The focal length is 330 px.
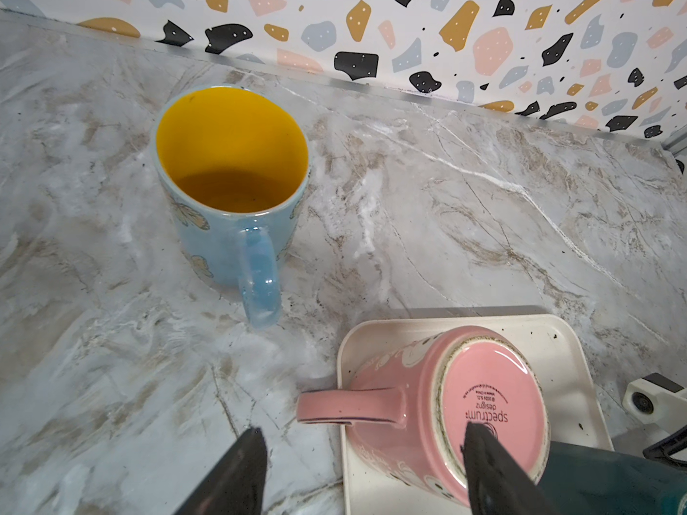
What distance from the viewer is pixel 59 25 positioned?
1.090 feet

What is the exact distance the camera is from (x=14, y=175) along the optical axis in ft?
0.872

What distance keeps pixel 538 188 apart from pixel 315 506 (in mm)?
430

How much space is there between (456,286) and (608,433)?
198 millimetres

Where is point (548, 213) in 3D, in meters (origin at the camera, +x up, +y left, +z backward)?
(0.055, -0.275, -0.416)

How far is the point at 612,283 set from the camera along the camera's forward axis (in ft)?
1.313

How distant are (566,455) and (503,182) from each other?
292mm

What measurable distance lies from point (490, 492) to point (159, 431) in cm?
22.9

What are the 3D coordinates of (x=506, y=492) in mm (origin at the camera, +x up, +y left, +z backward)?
(-45, -34, -64)

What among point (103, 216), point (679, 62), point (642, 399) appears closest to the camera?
point (103, 216)

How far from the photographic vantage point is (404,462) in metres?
0.172

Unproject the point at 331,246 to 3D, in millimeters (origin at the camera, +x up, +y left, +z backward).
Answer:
(9, 11, -313)

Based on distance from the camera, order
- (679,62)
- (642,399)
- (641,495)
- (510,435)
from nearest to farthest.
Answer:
(510,435) → (641,495) → (642,399) → (679,62)

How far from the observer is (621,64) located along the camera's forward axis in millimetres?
447

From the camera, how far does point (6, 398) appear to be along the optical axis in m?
0.217

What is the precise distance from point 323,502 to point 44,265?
25.4 centimetres

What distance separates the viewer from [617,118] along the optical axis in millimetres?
542

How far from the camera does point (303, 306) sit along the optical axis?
0.285 metres

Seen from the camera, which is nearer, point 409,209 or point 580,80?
point 409,209

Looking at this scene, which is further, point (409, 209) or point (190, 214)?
point (409, 209)

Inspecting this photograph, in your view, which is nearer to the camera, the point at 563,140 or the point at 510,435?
the point at 510,435

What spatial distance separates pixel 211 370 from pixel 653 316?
1.735 feet

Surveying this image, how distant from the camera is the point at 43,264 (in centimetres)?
24.9
